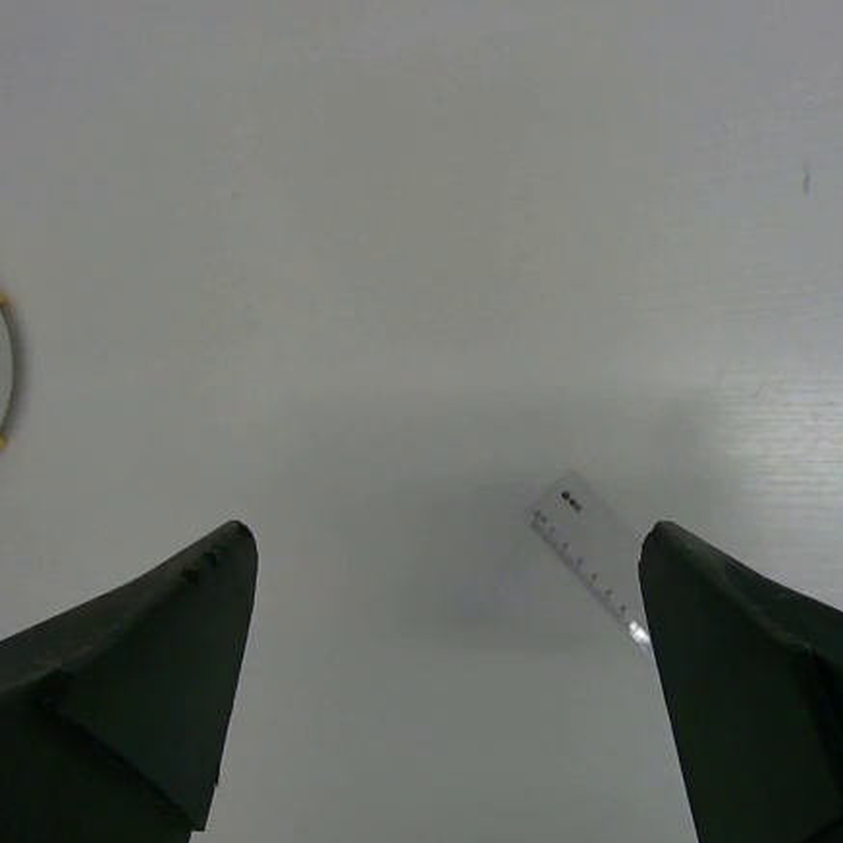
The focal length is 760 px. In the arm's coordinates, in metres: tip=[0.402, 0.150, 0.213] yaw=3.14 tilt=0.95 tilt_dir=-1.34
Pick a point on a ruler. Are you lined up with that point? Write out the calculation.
Ruler: at (573, 521)
Where the gripper would land if it went straight down: (594, 501)
Offset right in the picture ≈ -0.010 m
Offset up in the picture ≈ -0.010 m
Picture right, in the arm's axes = (cos(yaw), sin(yaw)) = (cos(3.14), sin(3.14)) = (-1.000, 0.002)
Picture up, in the arm's axes = (-sin(yaw), cos(yaw)) = (-0.002, -1.000)
Move = offset right * picture right + offset up * picture up = -0.010 * (-1.000, 0.002) + (-0.010) * (-0.002, -1.000) = (0.010, 0.010) m
New position = tip + move = (0.402, 0.150) + (0.010, 0.010) = (0.412, 0.160) m
Distance to move = sqrt(0.010^2 + 0.010^2) = 0.014 m
Lined up (within 0.02 m)? 0.014 < 0.02, so yes
